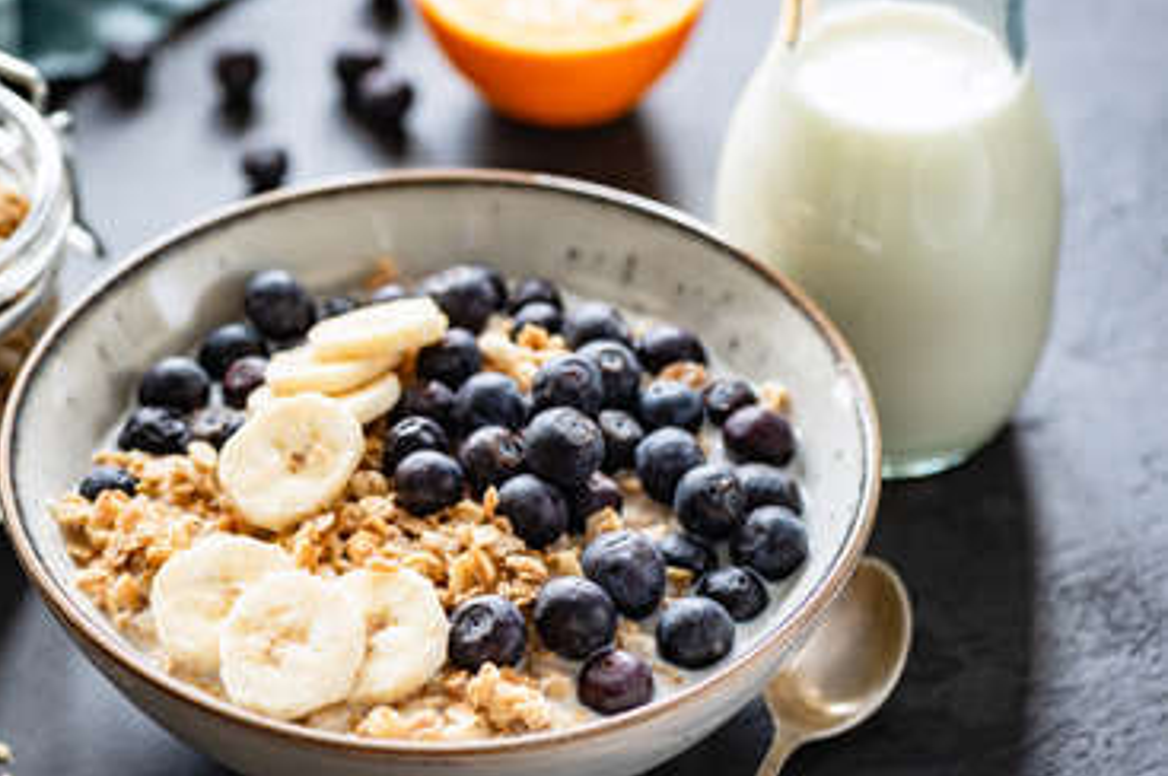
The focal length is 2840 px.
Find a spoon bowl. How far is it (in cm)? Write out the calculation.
Pixel: (848, 656)
Opposite edges: (797, 733), (899, 577)
Size in the image = √((899 - 797)² + (733 - 577)²) = 186 px
Real size ≈ 3.7 cm
Distance = focal length · real size / size in the image = 2840 · 3.7 / 186 = 56.5 cm
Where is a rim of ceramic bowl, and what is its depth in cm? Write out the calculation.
Pixel: (434, 748)
Opposite edges: (1, 494), (879, 462)
Size in the image = √((879 - 1)² + (494 - 462)²) = 879 px
Real size ≈ 15.8 cm
Distance = focal length · real size / size in the image = 2840 · 15.8 / 879 = 51.0 cm
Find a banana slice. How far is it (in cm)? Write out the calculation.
Pixel: (291, 644)
Opposite edges: (233, 701), (348, 593)
Size in the image = √((348 - 233)² + (701 - 593)²) = 158 px
Real size ≈ 2.8 cm
Distance = focal length · real size / size in the image = 2840 · 2.8 / 158 = 50.3 cm
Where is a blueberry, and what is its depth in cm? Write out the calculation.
Pixel: (574, 618)
Opposite edges: (539, 593), (609, 644)
Size in the image = √((609 - 539)² + (644 - 593)²) = 87 px
Real size ≈ 1.6 cm
Distance = focal length · real size / size in the image = 2840 · 1.6 / 87 = 52.2 cm
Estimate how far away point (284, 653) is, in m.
0.50
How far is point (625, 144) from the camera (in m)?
0.71
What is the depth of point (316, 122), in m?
0.72
